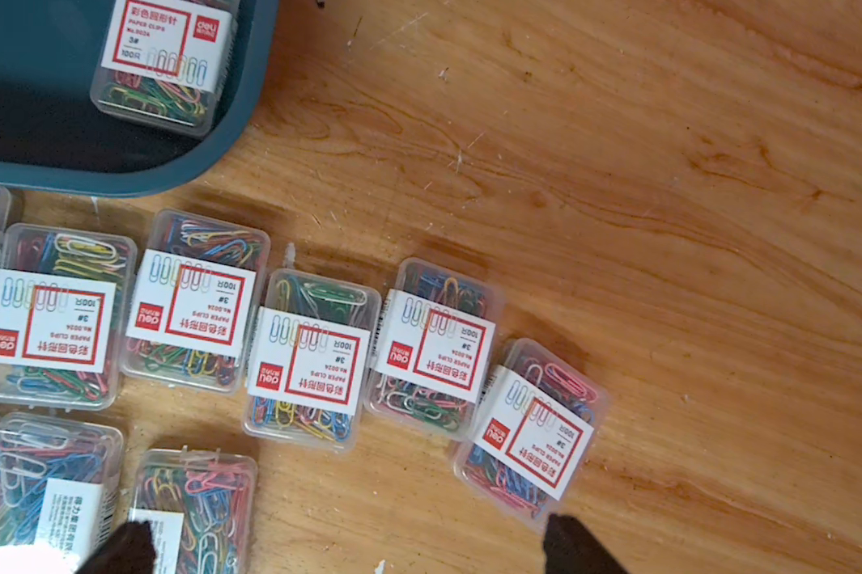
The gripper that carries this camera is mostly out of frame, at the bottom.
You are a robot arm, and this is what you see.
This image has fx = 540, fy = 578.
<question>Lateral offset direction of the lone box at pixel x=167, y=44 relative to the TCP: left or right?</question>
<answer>left</answer>
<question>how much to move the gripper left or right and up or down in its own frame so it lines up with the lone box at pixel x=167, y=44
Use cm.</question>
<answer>left: 8.3 cm, up: 5.3 cm</answer>
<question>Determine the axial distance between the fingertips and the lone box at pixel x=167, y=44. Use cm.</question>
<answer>18.6 cm</answer>
